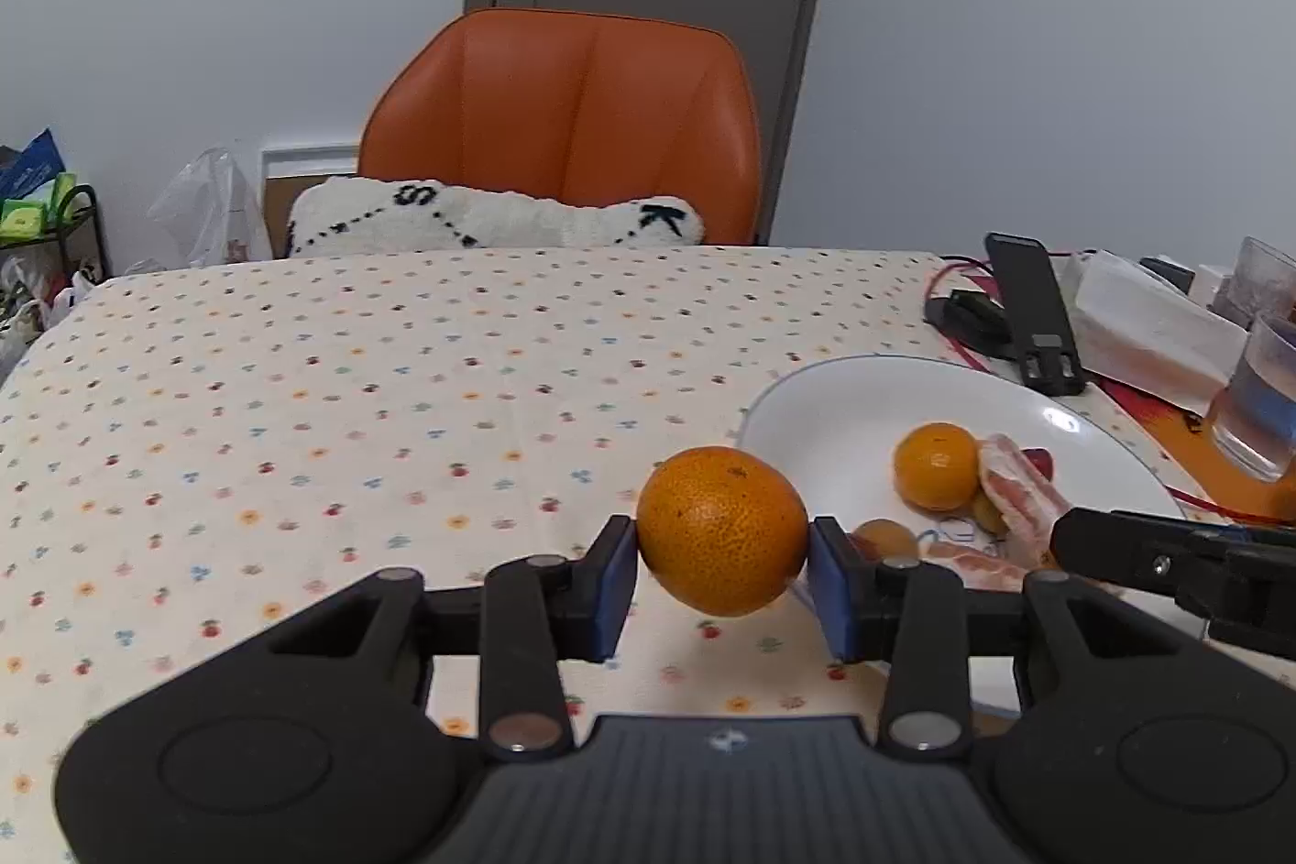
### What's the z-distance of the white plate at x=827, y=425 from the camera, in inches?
The white plate at x=827, y=425 is at a depth of 12 in.

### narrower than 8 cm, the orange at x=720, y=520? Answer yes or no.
Yes

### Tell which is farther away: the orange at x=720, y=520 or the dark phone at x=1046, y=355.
Comparing the dark phone at x=1046, y=355 and the orange at x=720, y=520, the more distant object is the dark phone.

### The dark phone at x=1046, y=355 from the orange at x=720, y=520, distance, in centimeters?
Measured in 3D, the distance from the dark phone at x=1046, y=355 to the orange at x=720, y=520 is 35 cm.

